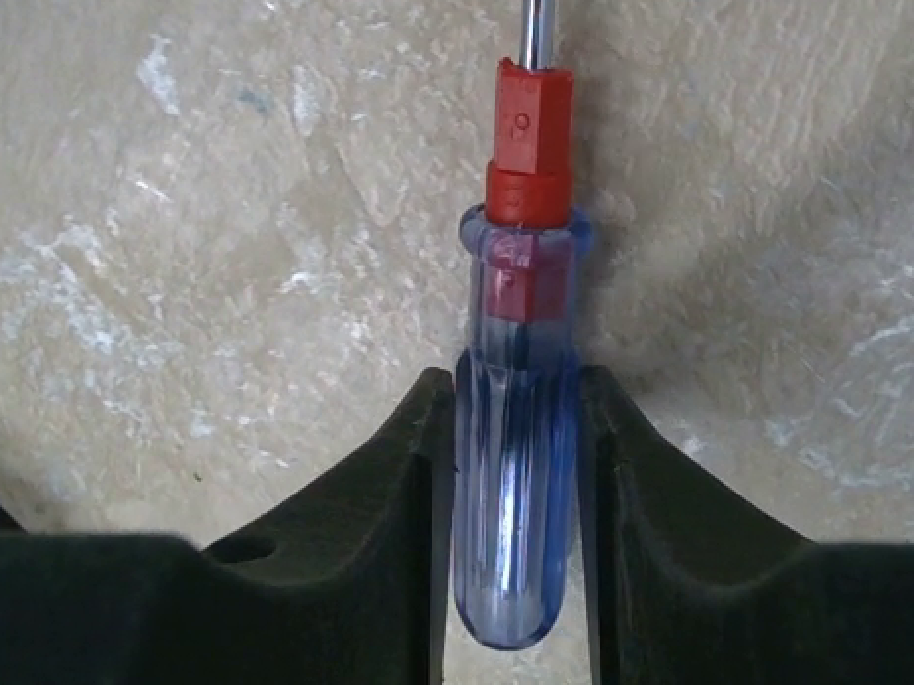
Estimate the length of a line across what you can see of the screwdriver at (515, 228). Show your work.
Actual size ≈ 2.0 cm
Opposite edges: (460, 227), (591, 230)
Apparent size = sqrt((591 - 460)^2 + (230 - 227)^2) = 131 px
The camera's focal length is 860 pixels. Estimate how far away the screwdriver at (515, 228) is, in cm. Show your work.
Depth = focal length * actual size / apparent size = 860 * 2.0 / 131 = 13.1 cm
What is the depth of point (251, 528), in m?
0.08
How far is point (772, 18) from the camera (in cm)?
12.4
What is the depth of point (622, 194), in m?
0.14
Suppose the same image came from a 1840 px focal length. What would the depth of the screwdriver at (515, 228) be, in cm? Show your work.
Depth = focal length * actual size / apparent size = 1840 * 2.0 / 131 = 28.1 cm
